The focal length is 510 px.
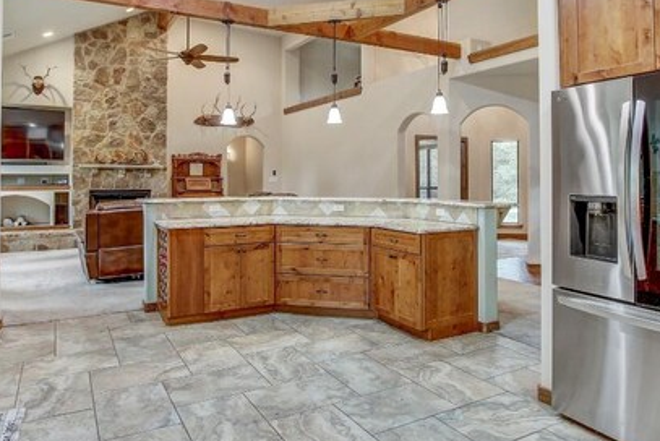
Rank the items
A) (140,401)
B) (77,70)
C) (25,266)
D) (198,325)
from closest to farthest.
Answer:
(140,401)
(198,325)
(25,266)
(77,70)

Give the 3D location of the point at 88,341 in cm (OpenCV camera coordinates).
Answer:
(-188, 93, 412)

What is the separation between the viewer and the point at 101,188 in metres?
9.61

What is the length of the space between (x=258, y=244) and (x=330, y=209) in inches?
30.9

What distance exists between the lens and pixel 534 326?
4.41 m

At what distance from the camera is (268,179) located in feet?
37.2

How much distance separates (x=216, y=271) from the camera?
4.53 m

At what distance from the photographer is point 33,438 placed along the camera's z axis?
8.58 feet

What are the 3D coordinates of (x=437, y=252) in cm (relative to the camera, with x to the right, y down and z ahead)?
(82, 23, 399)

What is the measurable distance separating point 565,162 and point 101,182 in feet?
29.2

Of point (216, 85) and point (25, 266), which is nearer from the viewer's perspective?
point (25, 266)

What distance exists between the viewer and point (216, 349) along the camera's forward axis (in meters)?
3.90

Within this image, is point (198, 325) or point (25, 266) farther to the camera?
point (25, 266)

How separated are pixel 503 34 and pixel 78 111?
7539 mm

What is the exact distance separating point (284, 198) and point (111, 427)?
2764mm

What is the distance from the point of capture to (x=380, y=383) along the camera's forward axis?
325cm

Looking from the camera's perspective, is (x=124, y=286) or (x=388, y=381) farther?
(x=124, y=286)

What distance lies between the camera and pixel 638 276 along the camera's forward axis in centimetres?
236

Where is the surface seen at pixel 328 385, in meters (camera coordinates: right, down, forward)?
(-0.01, 0.99, 3.23)

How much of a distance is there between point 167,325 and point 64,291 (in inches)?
86.0

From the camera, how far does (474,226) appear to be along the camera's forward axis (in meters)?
4.21

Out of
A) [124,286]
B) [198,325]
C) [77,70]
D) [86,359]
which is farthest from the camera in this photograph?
[77,70]

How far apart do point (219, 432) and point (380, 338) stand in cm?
173
